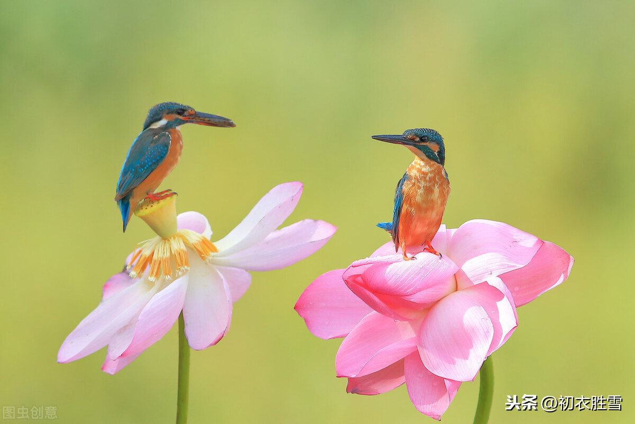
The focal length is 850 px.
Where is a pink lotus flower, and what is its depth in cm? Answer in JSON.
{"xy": [431, 309], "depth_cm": 79.1}
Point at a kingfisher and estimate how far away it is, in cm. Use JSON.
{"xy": [419, 190], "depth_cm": 80.1}
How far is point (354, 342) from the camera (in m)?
0.805
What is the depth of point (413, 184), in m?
0.807
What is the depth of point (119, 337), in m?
0.876
